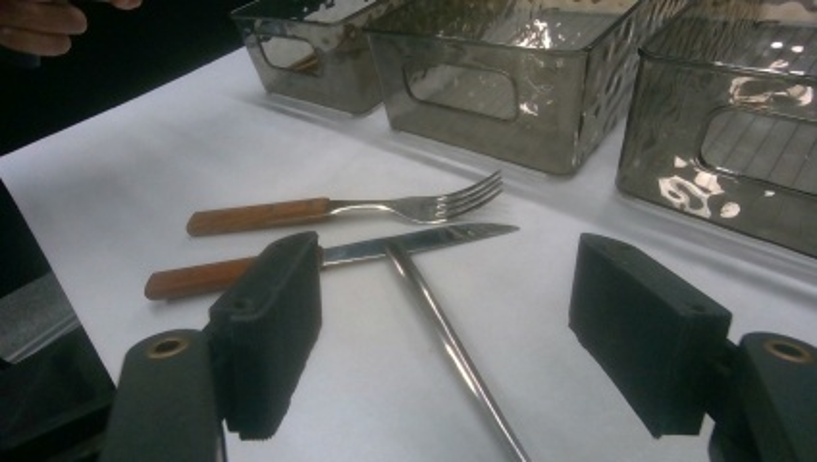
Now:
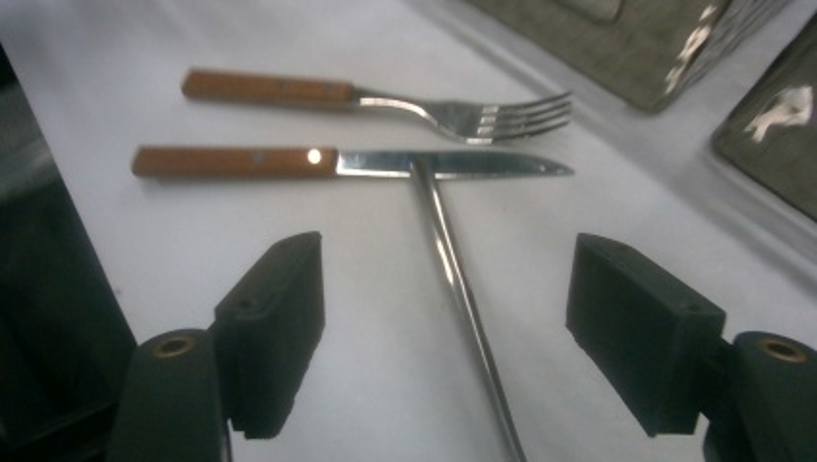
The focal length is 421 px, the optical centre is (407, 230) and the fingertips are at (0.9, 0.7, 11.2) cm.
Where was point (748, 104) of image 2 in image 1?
[627, 151]
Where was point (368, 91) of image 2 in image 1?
[342, 201]
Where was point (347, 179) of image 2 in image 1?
[333, 268]
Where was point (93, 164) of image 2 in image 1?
[108, 301]
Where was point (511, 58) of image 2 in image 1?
[451, 162]
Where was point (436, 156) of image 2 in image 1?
[405, 237]
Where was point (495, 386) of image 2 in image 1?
[490, 403]
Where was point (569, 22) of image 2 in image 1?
[489, 130]
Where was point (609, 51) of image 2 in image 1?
[525, 142]
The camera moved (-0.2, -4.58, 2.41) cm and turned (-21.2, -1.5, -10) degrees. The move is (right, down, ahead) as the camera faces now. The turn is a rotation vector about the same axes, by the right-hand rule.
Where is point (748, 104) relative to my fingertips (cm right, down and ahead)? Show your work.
Same point in image 1: (627, 151)
Lens distortion: small
Without the rotation = (627, 151) rotated by (21.2, 1.5, 10) degrees = (700, 17)
Disparity in y = 17 - 104 = -87 px
Pixels from centre = 17 - 230 = -213 px
Depth = (focal length * move down - pixels from centre * move ahead) / disparity = (421 * (-4.58) - (-213) * 2.41) / (-87) = (-1928.18 - (-513.33)) / (-87) = -1414.85 / (-87) = 16.3 cm
Right of the camera ≈ 13.4 cm
Down from the camera ≈ -5.0 cm
From the fingertips = (right, down, depth) - fingertips = (13.4, -5.0, 16.3) - (0.9, 0.7, 11.2) = (12.5, -5.7, 5.1) cm
Between the fingers? no
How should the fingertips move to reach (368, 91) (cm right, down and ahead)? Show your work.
Same point in image 1: (342, 201)
Lens distortion: small
Without the rotation = (342, 201) rotated by (21.2, 1.5, 10) degrees = (368, 22)
Disparity in y = 22 - 91 = -69 px
Pixels from centre = 22 - 230 = -208 px
Depth = (focal length * move down - pixels from centre * move ahead) / disparity = (421 * (-4.58) - (-208) * 2.41) / (-69) = (-1928.18 - (-501.28)) / (-69) = -1426.9 / (-69) = 20.7 cm
Right of the camera = (x - centre x) * depth / focal length = (368 - 407) * 20.7 / 421 = -1.9 cm
Down from the camera = (y - centre y) * depth / focal length = (91 - 230) * 20.7 / 421 = -6.8 cm
From the fingertips = (right, down, depth) - fingertips = (-1.9, -6.8, 20.7) - (0.9, 0.7, 11.2) = (-2.8, -7.5, 9.5) cm
Between the fingers? no
